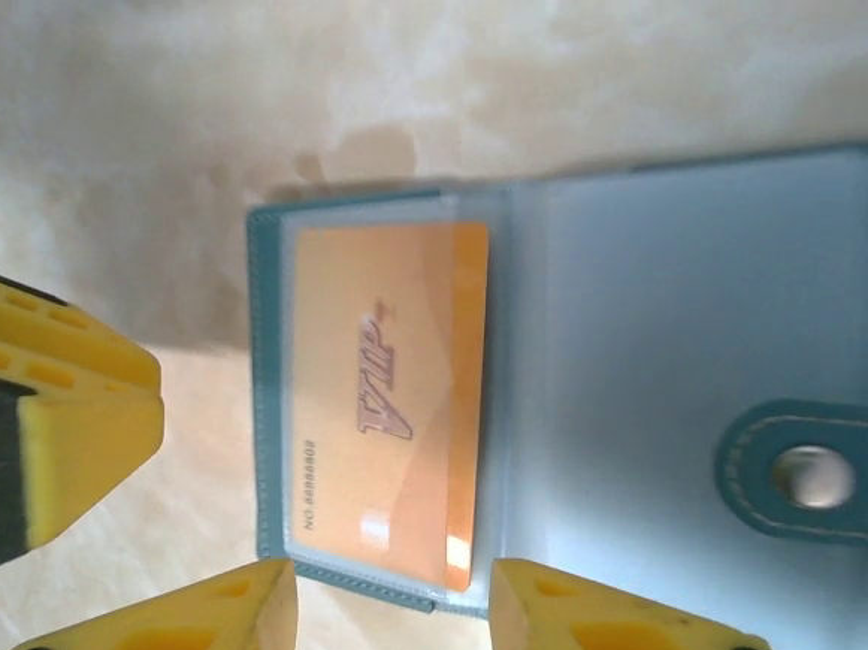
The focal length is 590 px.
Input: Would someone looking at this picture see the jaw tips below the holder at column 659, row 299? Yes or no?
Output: Yes
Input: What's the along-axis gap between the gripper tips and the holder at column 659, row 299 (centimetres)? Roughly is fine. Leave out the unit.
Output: 4
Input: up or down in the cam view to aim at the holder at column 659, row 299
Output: up
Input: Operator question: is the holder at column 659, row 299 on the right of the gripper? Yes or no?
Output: Yes
